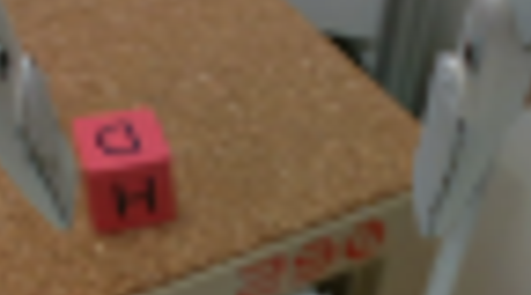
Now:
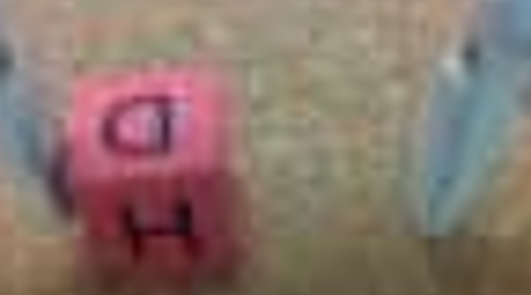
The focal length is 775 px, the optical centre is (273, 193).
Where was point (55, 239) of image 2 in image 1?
[63, 220]
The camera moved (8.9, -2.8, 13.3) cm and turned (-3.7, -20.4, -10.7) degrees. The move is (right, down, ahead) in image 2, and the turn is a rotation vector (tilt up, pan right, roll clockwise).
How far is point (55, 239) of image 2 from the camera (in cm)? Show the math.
Same point in image 1: (63, 220)
Lens distortion: small
Without the rotation = (63, 220) rotated by (3.7, 20.4, 10.7) degrees = (346, 157)
Shift in x = 346 - 55 = 291 px
Pixels from centre = 346 - 273 = 73 px
Depth = (focal length * move right - pixels from centre * move ahead) / shift = (775 * 8.9 - 73 * 13.3) / 291 = (6897.5 - 970.9) / 291 = 5926.6 / 291 = 20.4 cm
